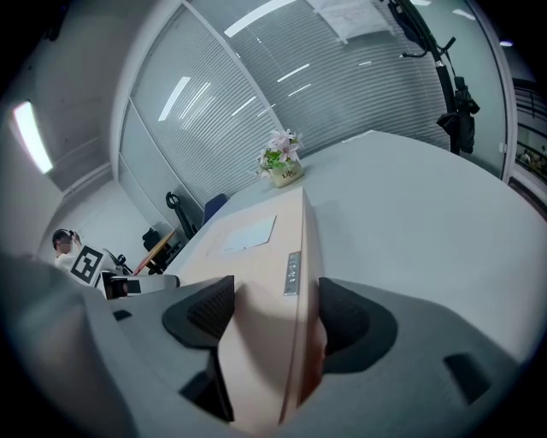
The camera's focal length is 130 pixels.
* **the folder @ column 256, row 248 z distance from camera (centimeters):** 12.5
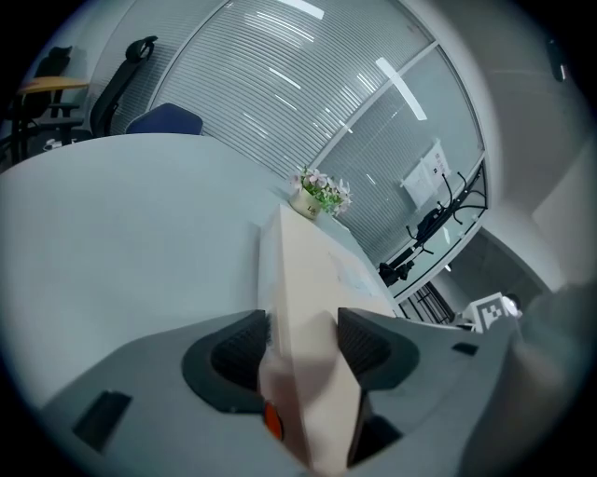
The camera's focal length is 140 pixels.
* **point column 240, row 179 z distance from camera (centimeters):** 38.3
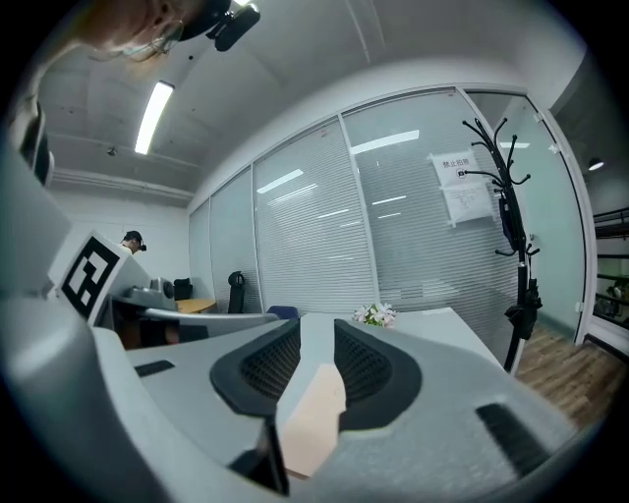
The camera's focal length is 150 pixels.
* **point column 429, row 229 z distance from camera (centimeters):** 75.3
